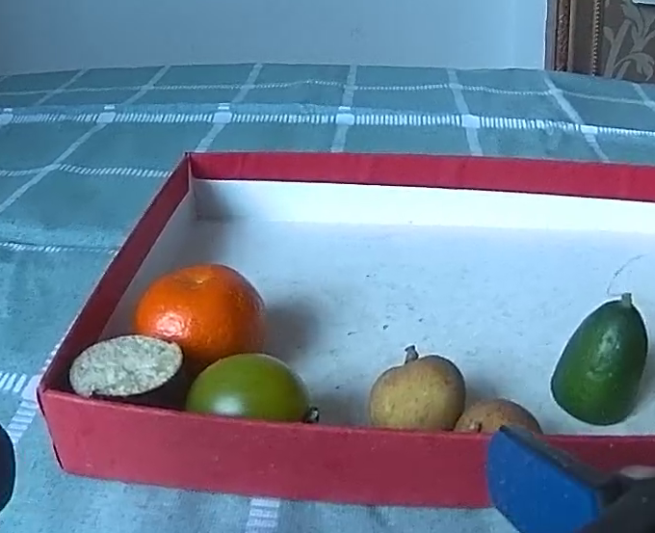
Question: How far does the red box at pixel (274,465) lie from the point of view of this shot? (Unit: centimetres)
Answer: Around 19 centimetres

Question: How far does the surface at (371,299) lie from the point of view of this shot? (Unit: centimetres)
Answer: Around 29 centimetres

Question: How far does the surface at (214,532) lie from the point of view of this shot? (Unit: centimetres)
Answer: Around 19 centimetres

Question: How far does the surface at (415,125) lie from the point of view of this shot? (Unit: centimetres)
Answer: Around 50 centimetres

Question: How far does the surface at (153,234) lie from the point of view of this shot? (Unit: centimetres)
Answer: Around 29 centimetres

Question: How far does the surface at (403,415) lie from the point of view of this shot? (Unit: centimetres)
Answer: Around 20 centimetres

